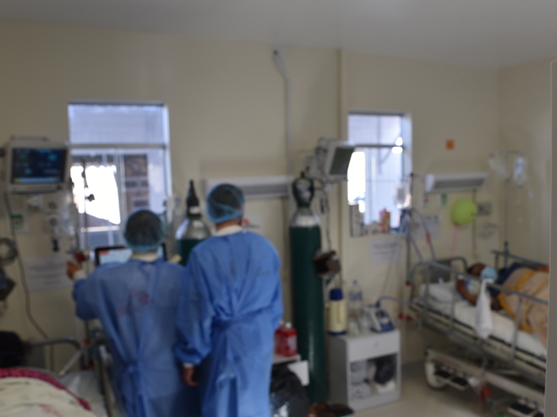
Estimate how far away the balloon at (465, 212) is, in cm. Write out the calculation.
Edges: (463, 198), (463, 225)
Physical size: about 26.7 cm
Size in the image = 225 - 198 = 27 px
Focal length: about 520 px
Depth = focal length * physical size / size in the image = 520 * 26.7 / 27 = 514.2 cm
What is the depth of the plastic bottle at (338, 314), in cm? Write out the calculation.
Edges: (337, 287), (337, 334)
Physical size: about 39.0 cm
Size in the image = 334 - 287 = 47 px
Depth = focal length * physical size / size in the image = 520 * 39.0 / 47 = 431.5 cm
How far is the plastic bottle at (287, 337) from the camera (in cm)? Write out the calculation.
Edges: (286, 322), (286, 357)
Physical size: about 25.5 cm
Size in the image = 357 - 322 = 35 px
Depth = focal length * physical size / size in the image = 520 * 25.5 / 35 = 378.9 cm
